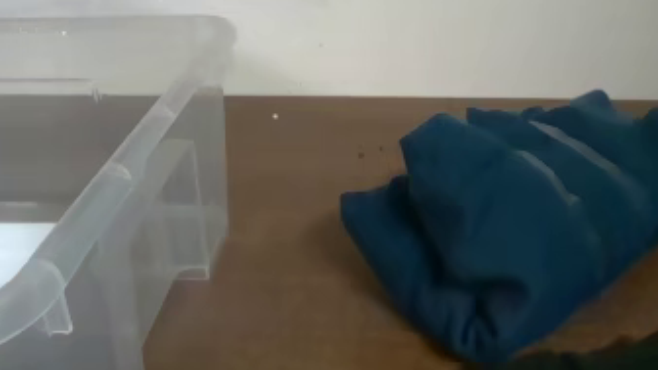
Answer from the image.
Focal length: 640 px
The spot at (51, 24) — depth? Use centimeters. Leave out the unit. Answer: 41.0
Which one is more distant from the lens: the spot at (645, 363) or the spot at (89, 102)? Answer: spot at (89, 102)
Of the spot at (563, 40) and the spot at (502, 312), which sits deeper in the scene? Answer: spot at (563, 40)
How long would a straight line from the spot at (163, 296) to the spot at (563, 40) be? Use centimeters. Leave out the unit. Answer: 41.7
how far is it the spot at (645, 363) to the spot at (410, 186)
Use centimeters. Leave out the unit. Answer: 12.8
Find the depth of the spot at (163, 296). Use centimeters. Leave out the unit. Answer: 37.2
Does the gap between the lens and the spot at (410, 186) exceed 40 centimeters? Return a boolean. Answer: false
